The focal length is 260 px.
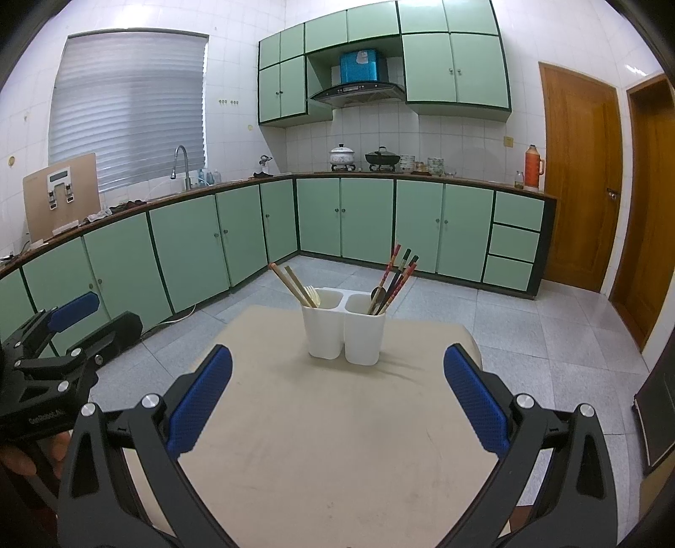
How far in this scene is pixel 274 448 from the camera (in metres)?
0.312

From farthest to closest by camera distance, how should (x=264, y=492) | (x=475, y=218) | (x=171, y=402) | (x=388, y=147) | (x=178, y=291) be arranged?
(x=388, y=147) > (x=475, y=218) > (x=178, y=291) > (x=264, y=492) > (x=171, y=402)

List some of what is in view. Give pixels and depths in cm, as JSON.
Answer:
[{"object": "white holder", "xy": [344, 334], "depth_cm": 46.8}]

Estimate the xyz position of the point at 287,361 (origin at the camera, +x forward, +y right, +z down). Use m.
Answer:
(0.489, -0.102, 0.171)

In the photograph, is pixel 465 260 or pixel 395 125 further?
pixel 395 125

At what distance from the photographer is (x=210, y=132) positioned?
1.857 metres

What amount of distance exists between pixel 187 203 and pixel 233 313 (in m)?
0.769

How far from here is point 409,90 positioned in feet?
4.984

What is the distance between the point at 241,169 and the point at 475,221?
213.0 cm

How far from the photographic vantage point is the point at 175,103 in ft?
4.788

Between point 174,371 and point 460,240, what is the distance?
1.987 m

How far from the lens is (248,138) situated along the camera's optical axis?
225.0cm

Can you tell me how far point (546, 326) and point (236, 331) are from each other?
1.768 metres

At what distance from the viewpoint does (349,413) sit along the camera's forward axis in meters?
0.375

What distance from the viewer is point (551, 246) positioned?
1.757 m

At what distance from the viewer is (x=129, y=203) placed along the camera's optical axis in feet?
3.690

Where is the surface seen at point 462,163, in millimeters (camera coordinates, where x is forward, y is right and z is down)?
(1929, 1081, -985)

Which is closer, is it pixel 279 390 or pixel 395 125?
pixel 279 390
